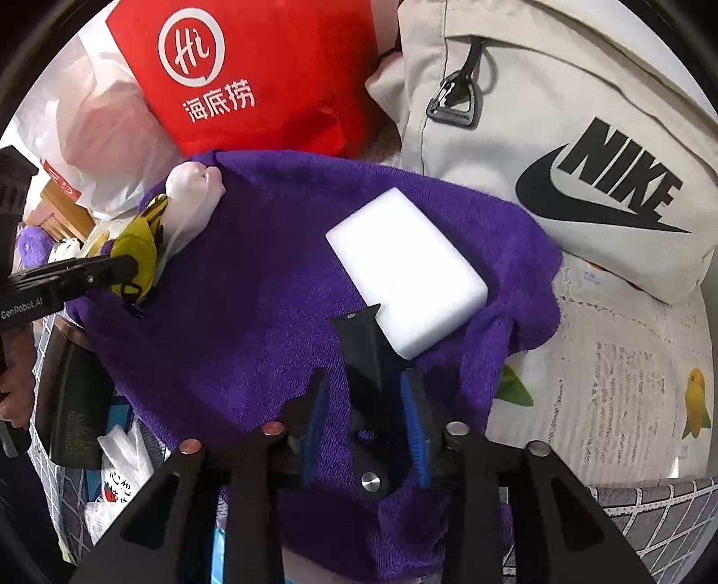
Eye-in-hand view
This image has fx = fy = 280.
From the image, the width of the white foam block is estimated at 0.048 m.
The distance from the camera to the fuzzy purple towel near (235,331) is 0.163 m.
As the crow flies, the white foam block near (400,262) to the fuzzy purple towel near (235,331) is 0.112 m.
